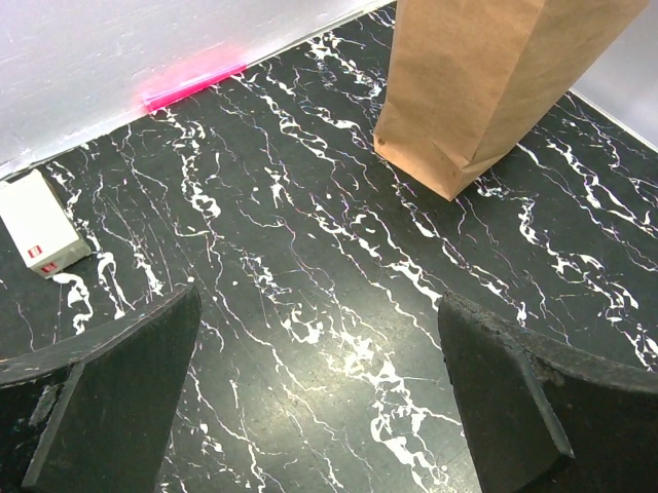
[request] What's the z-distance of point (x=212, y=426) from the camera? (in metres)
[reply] That's 0.373 metres.
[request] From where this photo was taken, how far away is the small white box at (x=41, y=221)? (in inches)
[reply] It's 17.0 inches away.
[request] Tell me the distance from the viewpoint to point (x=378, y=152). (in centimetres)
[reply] Looks like 52.8 centimetres.
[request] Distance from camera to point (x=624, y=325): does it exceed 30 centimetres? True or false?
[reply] true
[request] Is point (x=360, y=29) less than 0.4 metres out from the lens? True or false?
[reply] false
